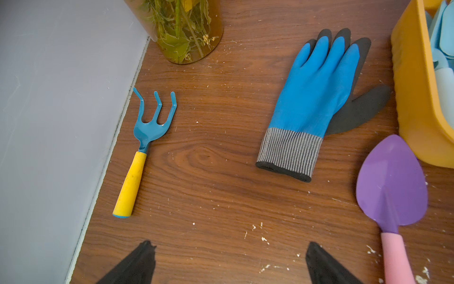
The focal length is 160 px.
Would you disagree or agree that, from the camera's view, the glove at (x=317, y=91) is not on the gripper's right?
disagree

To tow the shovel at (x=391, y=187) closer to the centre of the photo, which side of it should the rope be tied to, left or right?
left

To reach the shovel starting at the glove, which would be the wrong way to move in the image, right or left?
left

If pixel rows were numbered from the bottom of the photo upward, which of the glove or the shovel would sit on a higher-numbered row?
the glove

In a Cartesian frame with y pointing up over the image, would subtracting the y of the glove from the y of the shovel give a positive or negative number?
negative

